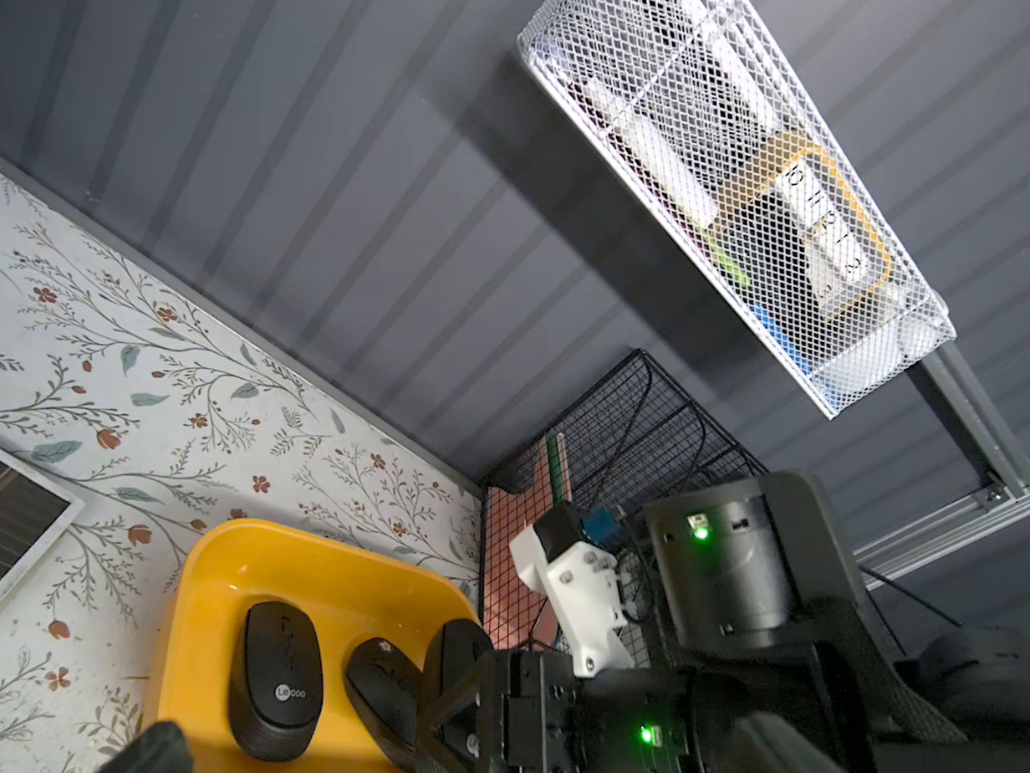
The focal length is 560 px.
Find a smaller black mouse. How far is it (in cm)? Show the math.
Position in the image: (276, 677)
Endpoints: (231, 675), (322, 688)
Apparent span = √((322 − 231)² + (688 − 675)²) = 92 px
True span ≈ 5.8 cm
Distance = focal length × true span ÷ apparent span = 560 × 5.8 ÷ 92 = 35.3 cm
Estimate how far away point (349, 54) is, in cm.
45.7
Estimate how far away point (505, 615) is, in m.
0.55
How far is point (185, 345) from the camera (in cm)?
50.8
